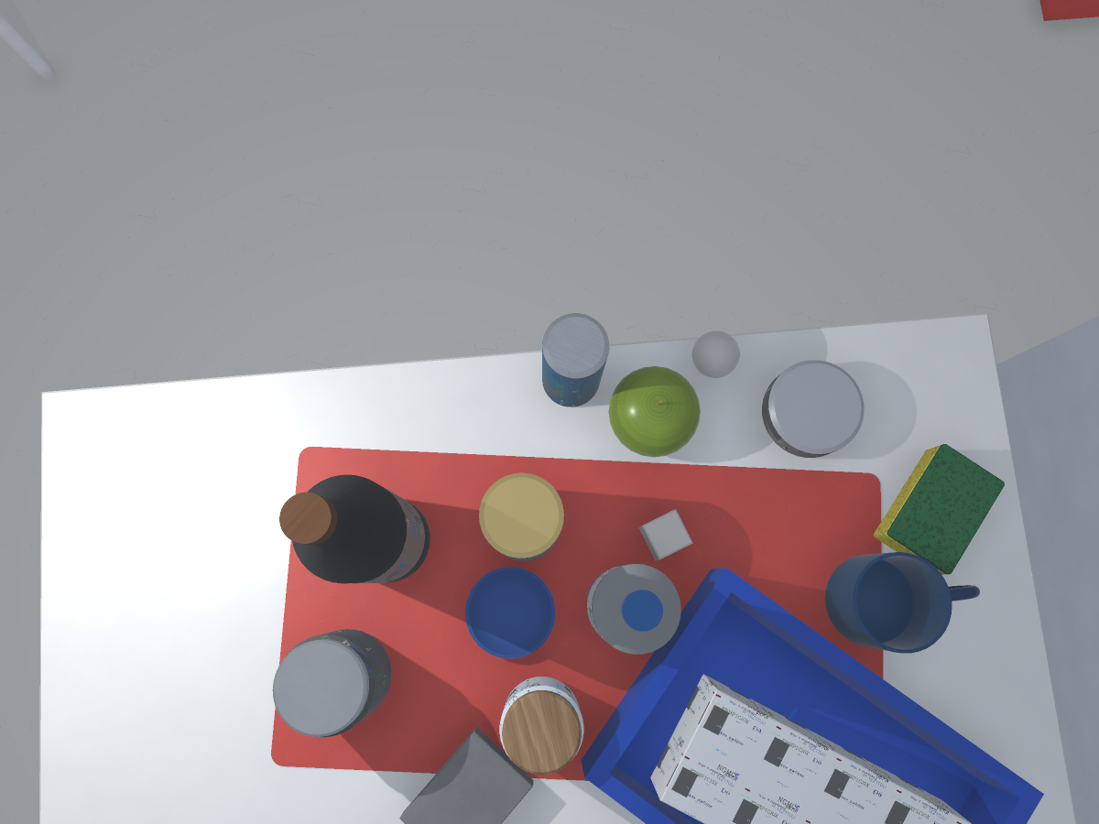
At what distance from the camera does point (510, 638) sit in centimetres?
83.0

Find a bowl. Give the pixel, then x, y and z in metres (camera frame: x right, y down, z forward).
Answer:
(510, 612), at (-0.034, 0.177, 0.834)

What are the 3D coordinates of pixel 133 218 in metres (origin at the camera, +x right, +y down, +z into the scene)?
(-0.824, -0.383, 1.878)

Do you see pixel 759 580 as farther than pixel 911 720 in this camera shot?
Yes

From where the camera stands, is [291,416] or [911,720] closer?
[911,720]

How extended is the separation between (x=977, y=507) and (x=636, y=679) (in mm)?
329

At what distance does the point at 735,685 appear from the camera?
826 millimetres

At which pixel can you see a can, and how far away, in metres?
[521, 516], 0.732 metres

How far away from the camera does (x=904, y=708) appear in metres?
0.754

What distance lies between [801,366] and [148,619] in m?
0.619

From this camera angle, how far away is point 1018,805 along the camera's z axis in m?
0.742

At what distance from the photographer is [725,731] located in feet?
2.346

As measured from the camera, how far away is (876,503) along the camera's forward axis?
85.8 cm

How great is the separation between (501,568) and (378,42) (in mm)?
1465

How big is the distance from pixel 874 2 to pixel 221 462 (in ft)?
5.677

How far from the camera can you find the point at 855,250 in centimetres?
187.8

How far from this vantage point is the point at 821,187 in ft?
6.237

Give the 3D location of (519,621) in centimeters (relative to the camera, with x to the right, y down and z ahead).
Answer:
(-2.6, 18.4, 83.3)

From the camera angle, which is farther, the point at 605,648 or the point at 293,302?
the point at 293,302
